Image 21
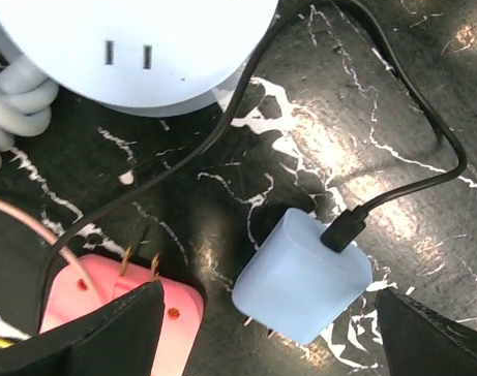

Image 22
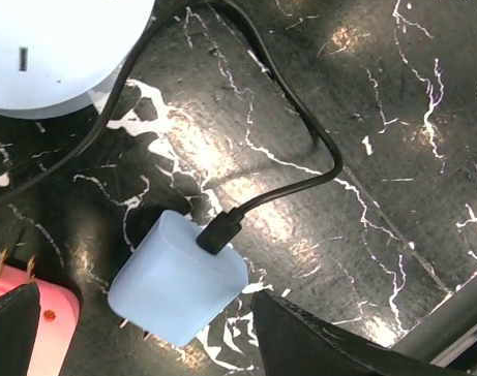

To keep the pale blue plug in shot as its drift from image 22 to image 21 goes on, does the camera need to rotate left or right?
Right.
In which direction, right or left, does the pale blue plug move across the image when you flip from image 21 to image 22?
Left.
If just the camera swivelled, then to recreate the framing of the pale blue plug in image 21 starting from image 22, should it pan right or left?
Left.
